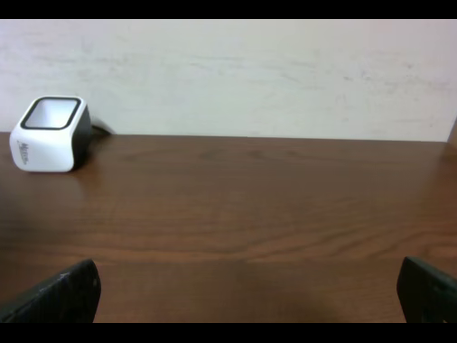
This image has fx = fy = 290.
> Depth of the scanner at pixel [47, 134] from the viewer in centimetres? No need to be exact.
41
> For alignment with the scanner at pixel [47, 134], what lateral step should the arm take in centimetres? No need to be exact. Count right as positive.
-28
